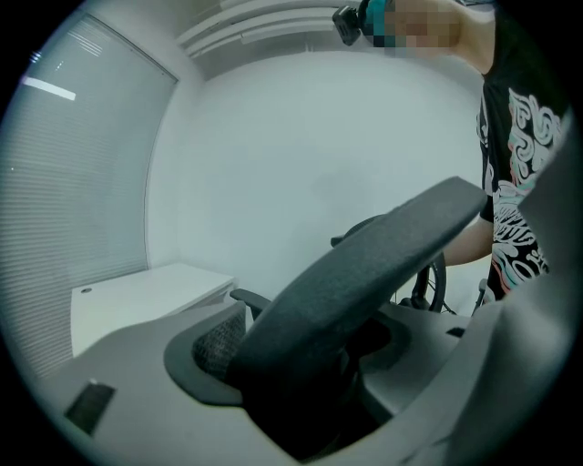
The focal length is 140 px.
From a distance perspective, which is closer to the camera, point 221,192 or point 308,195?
point 308,195

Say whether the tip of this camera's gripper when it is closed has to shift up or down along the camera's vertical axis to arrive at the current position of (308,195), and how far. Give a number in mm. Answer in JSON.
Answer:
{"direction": "up", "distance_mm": 264}

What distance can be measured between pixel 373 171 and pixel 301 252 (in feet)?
2.039

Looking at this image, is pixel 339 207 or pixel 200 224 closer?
pixel 339 207

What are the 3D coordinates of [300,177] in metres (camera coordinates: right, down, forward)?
(0.053, -0.319, 0.750)

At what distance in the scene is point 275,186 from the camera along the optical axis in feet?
2.554

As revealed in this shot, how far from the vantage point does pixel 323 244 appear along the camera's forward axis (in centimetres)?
74.7

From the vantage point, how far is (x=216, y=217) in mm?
863

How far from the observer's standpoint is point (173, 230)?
0.928 meters

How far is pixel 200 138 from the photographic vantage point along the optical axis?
34.20 inches

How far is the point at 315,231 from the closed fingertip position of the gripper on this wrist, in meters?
0.657

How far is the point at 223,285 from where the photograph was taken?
67.7 cm

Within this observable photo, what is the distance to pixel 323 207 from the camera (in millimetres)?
736

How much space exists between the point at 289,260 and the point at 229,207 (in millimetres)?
515

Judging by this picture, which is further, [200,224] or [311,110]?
[200,224]

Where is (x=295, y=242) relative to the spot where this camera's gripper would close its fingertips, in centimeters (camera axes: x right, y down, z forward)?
(1.9, 0.2, 66.4)

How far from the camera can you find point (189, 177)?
0.898 meters

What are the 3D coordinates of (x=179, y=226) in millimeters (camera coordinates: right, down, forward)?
(-894, -54, 935)

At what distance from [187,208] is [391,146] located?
4.827 feet

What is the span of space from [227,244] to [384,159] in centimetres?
110.6

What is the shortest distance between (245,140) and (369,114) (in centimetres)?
83.1

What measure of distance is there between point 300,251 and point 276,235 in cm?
16.6

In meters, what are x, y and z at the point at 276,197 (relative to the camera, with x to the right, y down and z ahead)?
(-0.083, -0.203, 0.781)

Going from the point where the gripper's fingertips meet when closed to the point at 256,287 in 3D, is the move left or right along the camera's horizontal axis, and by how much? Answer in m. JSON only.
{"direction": "left", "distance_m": 0.228}

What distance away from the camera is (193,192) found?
894 millimetres
